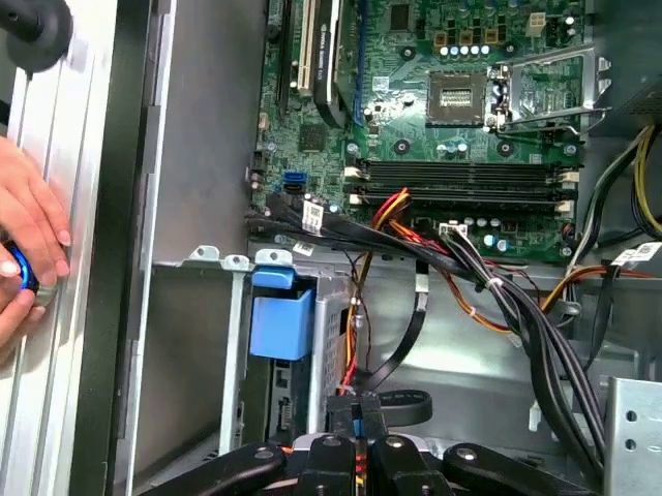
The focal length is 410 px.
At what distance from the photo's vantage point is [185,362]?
0.259 m

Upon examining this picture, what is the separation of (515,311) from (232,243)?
202 mm

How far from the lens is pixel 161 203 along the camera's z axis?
0.227 m

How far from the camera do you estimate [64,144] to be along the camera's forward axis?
40.5cm

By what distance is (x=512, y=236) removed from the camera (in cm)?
29.2

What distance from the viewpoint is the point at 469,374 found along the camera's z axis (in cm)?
31.1

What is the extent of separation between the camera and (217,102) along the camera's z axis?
28.1cm

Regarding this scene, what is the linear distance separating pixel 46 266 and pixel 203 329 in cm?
20.1

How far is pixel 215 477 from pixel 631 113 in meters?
0.300

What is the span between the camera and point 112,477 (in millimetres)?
180

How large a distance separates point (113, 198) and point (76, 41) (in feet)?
1.102

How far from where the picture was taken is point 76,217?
39.7cm

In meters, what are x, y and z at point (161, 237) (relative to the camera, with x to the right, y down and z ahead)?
(-0.093, -0.008, 0.227)

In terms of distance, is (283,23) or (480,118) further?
(283,23)

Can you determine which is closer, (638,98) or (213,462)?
(213,462)

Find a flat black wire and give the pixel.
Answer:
[405,340]

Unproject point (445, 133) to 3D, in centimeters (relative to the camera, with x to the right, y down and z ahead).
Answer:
(8.8, -8.9, 30.8)
